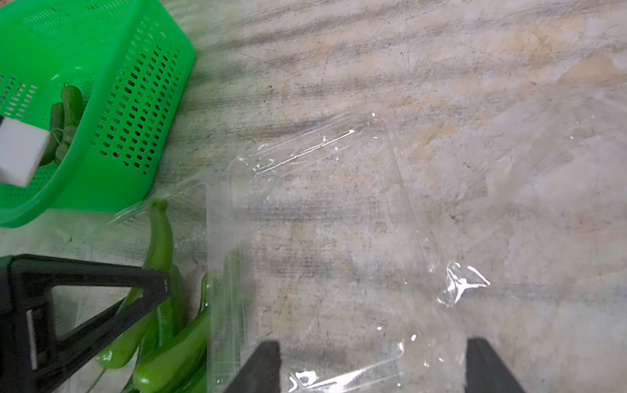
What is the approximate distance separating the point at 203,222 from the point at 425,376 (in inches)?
9.13

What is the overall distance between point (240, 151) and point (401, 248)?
0.189 meters

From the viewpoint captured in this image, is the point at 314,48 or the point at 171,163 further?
the point at 171,163

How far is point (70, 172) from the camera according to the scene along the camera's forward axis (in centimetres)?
32.6

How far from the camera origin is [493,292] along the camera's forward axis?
0.726 ft

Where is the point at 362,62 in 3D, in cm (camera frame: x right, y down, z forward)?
(4.5, -11.5, 33.0)

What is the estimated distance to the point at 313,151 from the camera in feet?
1.076

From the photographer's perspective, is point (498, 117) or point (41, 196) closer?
point (498, 117)

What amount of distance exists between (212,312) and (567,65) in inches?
12.29

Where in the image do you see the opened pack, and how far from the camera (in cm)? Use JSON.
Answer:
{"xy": [329, 204], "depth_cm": 30.4}

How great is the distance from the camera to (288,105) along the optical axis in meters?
0.361

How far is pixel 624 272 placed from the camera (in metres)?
0.188

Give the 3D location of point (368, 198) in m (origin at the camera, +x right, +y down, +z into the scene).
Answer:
(0.043, 0.000, 0.286)

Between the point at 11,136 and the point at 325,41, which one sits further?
the point at 325,41

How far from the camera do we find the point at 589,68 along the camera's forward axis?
0.733 ft

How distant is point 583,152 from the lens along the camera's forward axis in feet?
0.700

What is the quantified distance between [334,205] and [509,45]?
0.583 feet

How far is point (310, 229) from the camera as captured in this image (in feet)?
1.003
